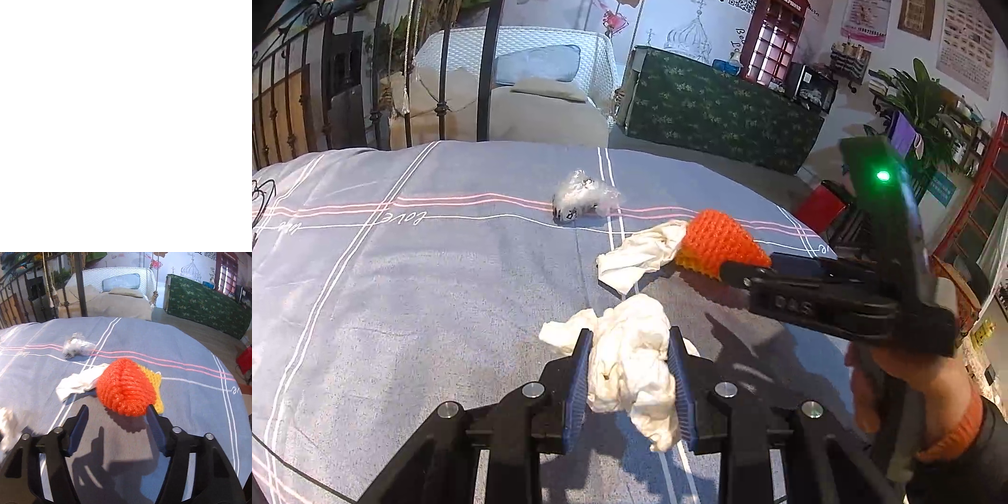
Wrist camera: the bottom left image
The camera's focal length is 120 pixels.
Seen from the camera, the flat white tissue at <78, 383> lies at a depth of 18.3 cm.
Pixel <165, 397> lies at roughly 19.2 cm from the camera.
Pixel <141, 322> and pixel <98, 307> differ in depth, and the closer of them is pixel <141, 322>.
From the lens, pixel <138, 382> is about 14.2 cm away.
